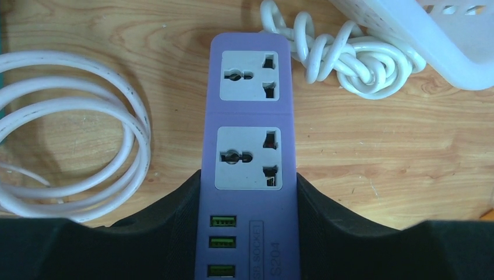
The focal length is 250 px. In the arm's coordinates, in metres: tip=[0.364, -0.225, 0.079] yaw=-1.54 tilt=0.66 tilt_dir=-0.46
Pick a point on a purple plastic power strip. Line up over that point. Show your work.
Purple plastic power strip: at (264, 254)
Going straight down, the gripper lands at: (250, 173)
Offset right in the picture ≈ -0.009 m (measured parallel to the ground, though from here the point appears right of the landing spot)
Offset up in the picture ≈ -0.016 m
Picture right, in the arm's axes = (cos(yaw), sin(yaw)) = (cos(-1.54), sin(-1.54)) = (0.031, -1.000)
Picture up, in the arm's axes = (-sin(yaw), cos(yaw)) = (1.000, 0.031)
Move = offset right × picture right + offset up × picture up = -0.009 × (0.031, -1.000) + (-0.016) × (1.000, 0.031) = (-0.016, 0.009) m
Goal = tip + move = (0.364, -0.225) + (-0.016, 0.009) = (0.348, -0.216) m
Distance to move = √((-0.016)² + 0.009²) = 0.018 m
Lined up before moving (within 0.02 m)? 0.018 < 0.02, so yes
